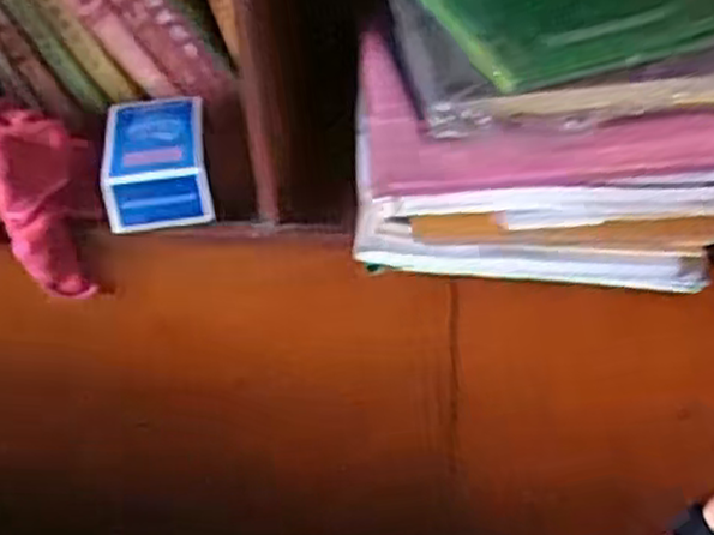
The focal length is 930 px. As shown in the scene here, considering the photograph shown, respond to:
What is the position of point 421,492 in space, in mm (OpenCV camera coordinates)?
(56, 190, 786)

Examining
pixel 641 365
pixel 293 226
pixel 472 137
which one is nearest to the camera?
pixel 472 137

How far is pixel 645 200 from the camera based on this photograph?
552 mm

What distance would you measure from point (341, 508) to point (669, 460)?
27.7 cm

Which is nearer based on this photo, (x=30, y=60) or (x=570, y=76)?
(x=570, y=76)

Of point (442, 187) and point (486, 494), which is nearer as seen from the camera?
point (442, 187)

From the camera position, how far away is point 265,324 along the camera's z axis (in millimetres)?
702

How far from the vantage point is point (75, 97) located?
710 millimetres

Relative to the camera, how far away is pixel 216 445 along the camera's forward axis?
2.497 ft

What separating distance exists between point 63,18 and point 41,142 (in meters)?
0.087

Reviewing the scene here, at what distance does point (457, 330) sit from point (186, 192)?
22.7cm

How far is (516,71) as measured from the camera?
1.520 feet

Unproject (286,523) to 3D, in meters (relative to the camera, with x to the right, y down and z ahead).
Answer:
(-0.058, 0.217, 0.797)

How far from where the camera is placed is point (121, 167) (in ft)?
2.026

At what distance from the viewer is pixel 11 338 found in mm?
694

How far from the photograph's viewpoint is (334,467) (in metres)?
0.776

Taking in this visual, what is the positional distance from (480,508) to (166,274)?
0.334m

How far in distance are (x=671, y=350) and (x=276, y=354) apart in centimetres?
30.5

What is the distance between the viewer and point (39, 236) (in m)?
0.632

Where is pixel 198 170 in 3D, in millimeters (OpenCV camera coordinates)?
(-102, -63, 623)

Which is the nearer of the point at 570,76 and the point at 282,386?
the point at 570,76

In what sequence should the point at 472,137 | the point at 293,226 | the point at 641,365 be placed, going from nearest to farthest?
the point at 472,137 → the point at 293,226 → the point at 641,365

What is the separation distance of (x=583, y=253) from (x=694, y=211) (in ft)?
0.235
